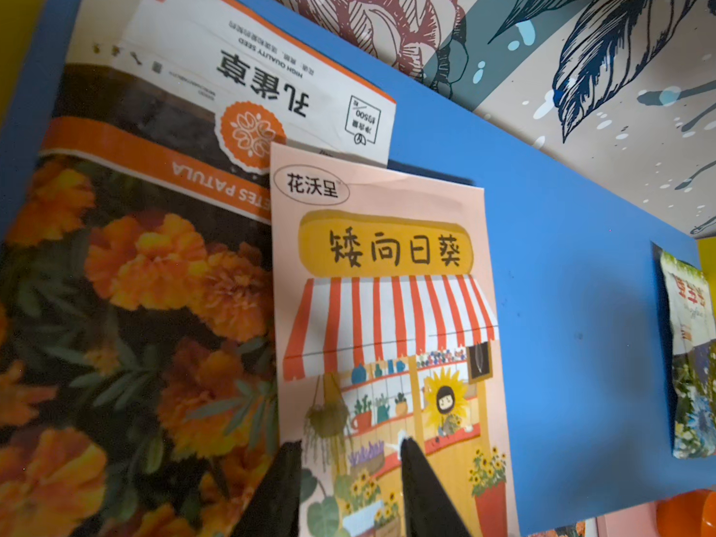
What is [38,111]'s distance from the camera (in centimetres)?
8.4

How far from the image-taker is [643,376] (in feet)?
0.764

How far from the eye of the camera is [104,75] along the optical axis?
3.61 inches

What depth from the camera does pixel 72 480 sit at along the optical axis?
76 millimetres

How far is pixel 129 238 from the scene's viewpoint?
8.9 centimetres

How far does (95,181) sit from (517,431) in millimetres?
194

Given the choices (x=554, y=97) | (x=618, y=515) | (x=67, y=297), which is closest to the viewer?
(x=67, y=297)

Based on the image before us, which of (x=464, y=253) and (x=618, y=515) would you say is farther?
(x=618, y=515)

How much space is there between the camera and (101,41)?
0.303 ft

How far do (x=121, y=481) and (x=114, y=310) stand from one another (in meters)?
0.040

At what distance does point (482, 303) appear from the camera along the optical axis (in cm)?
15.6

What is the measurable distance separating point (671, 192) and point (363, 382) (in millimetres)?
660

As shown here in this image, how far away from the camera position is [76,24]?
9.1cm

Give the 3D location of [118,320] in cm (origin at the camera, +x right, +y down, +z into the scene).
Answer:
(-6.4, 1.3, 8.5)

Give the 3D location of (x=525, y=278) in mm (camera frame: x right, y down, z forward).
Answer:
(92, 5, 182)

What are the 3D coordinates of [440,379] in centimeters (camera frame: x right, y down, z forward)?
(3.4, 4.3, 13.6)

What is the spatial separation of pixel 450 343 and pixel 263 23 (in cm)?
13.9

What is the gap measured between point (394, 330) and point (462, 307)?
1.52 inches

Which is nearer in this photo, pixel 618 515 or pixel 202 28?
pixel 202 28

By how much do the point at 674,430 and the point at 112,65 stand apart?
1.216ft

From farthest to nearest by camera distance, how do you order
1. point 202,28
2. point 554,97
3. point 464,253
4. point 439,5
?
point 554,97 > point 439,5 > point 464,253 > point 202,28

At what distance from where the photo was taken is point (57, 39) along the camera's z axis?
8.9cm

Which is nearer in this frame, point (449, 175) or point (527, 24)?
point (449, 175)
